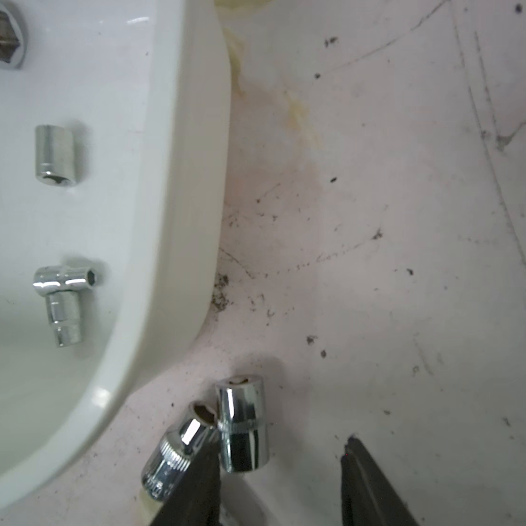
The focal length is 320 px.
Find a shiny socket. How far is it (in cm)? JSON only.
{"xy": [242, 404], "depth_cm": 10.8}
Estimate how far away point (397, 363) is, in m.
0.111
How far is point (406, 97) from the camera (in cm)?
11.6
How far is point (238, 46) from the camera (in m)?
0.128
